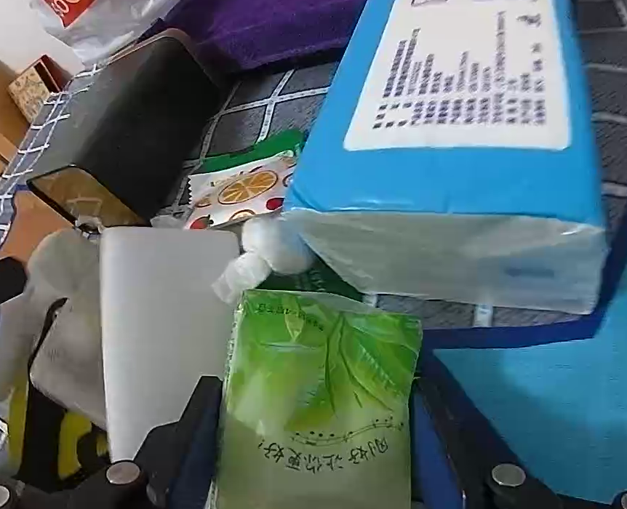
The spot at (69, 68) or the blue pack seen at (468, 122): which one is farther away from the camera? Looks like the spot at (69, 68).
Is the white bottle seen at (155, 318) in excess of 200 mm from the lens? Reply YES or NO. NO
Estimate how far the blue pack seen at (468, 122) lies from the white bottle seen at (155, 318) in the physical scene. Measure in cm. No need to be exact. The distance is about 11 cm.
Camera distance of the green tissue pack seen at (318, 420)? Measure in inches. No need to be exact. 4 in from the camera.
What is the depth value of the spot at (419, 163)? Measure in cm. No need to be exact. It's roughly 11 cm from the lens.
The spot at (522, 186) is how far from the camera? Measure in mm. About 97 mm.
